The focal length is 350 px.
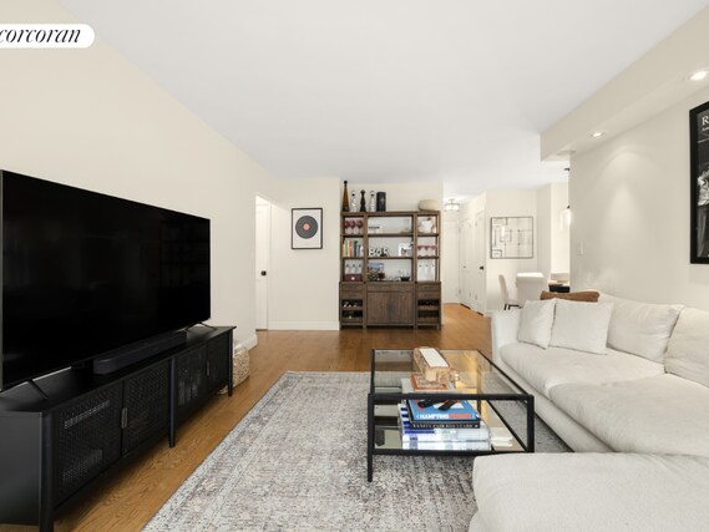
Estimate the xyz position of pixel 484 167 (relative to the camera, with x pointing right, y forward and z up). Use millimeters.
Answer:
(1894, 5163, 1438)

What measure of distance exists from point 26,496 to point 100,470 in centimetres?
27

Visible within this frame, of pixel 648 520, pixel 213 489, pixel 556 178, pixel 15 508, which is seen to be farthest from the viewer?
pixel 556 178

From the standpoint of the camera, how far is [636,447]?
1.41m

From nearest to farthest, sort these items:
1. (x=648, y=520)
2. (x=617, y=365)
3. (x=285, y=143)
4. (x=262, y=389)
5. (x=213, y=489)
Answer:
(x=648, y=520), (x=213, y=489), (x=617, y=365), (x=262, y=389), (x=285, y=143)

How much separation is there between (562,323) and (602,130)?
1681mm

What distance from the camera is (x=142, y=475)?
1.83 metres

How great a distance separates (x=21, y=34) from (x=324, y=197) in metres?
4.16

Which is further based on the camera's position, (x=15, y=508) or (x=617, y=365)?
(x=617, y=365)

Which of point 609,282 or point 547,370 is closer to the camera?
point 547,370

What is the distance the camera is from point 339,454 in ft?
6.51

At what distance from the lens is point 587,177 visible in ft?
11.6

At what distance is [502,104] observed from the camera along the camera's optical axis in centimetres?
305

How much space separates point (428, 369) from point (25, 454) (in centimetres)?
180

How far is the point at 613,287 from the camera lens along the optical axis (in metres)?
3.17

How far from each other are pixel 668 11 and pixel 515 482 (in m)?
2.54

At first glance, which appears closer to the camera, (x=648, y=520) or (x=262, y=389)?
(x=648, y=520)

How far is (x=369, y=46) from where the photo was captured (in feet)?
7.33

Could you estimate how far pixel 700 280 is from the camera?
2296 mm

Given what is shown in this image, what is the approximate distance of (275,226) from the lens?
5.76 metres

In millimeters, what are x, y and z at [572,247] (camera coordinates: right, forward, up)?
(2361, 3817, 203)

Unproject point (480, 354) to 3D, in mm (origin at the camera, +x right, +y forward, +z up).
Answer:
(911, 2558, -640)

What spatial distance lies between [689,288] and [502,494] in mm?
2326
